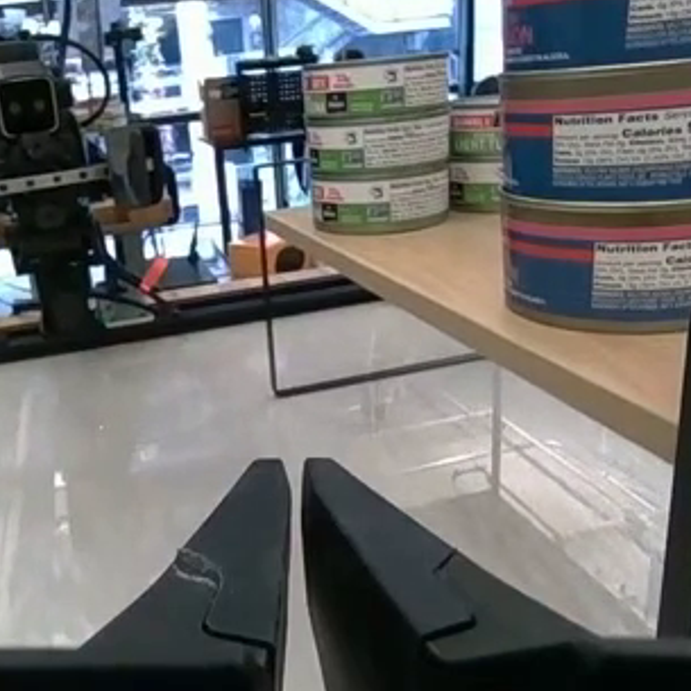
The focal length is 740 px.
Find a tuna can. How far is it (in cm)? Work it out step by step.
Pixel: (644, 130)
Endpoints: (637, 66), (649, 197)
Size in the image = √((649 − 637)² + (197 − 66)²) = 132 px
True size ≈ 4.0 cm
Distance = focal length × true size / size in the image = 740 × 4.0 / 132 = 22.4 cm
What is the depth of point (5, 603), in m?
0.389
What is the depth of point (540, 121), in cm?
24.9
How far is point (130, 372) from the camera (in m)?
0.689
